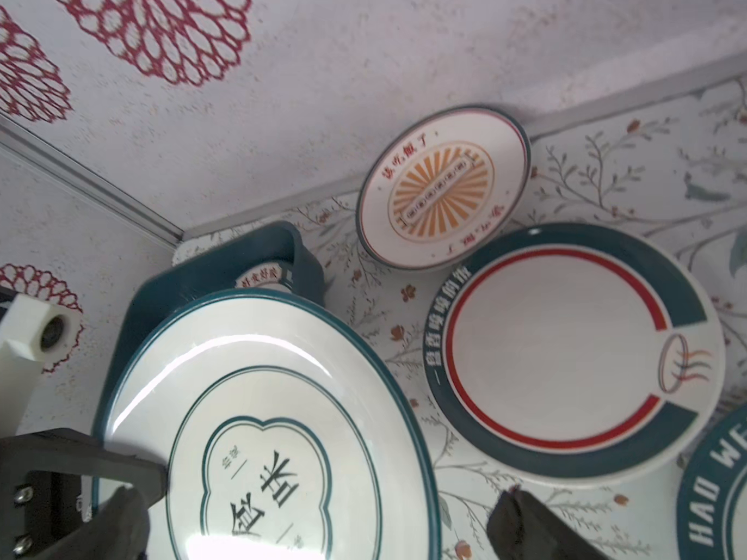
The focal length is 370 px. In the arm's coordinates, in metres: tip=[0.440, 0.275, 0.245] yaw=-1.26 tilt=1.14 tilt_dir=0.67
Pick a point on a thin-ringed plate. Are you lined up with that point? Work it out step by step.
Thin-ringed plate: at (573, 343)
Going straight down, the gripper lands at: (413, 520)
Error right in the image ≈ 0.065 m
Error up in the image ≈ 0.107 m
Image right, in the arm's axes = (cos(yaw), sin(yaw)) = (cos(-1.26), sin(-1.26)) = (0.306, -0.952)
Image up, in the arm's axes = (-sin(yaw), cos(yaw)) = (0.952, 0.306)
Move = error right × image right + error up × image up = 0.065 × (0.306, -0.952) + 0.107 × (0.952, 0.306) = (0.122, -0.029) m
Goal = tip + move = (0.440, 0.275) + (0.122, -0.029) = (0.562, 0.246) m
Distance to move = √(0.122² + (-0.029)²) = 0.125 m
Lined up (within 0.02 m)? 0.125 ≥ 0.02, so no
